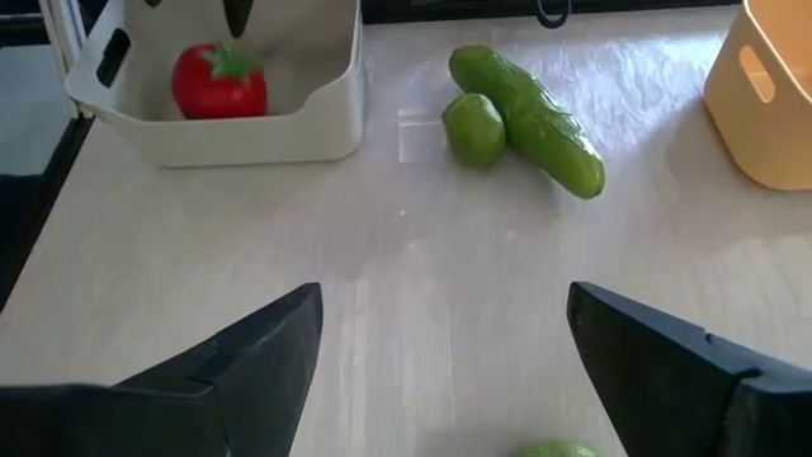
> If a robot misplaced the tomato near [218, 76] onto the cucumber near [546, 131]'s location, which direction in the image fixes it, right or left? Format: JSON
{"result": "left"}
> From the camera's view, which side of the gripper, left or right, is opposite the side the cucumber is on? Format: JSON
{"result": "left"}
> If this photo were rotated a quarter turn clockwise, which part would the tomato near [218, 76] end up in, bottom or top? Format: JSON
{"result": "top"}
